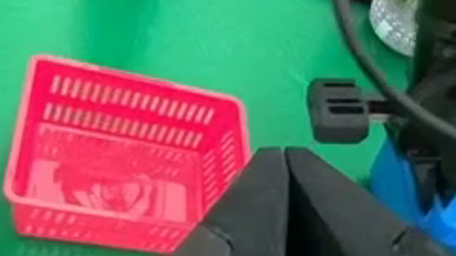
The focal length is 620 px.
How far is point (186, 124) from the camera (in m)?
0.446
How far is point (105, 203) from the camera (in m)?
0.404
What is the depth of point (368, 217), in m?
0.077
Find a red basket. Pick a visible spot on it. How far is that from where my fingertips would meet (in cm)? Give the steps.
Where the fingertips would meet: pixel (280, 174), depth ≈ 10.9 cm
Red basket: pixel (129, 154), depth ≈ 44.0 cm
Forward = object depth − fingertip depth = 44.0 − 10.9 = 33.1 cm
Right of the fingertips ≈ -7.5 cm
Down from the fingertips ≈ 4.3 cm
Total distance = √(forward² + right² + down²) = √(33.1² + (-7.5)² + 4.3²) = 34.2 cm
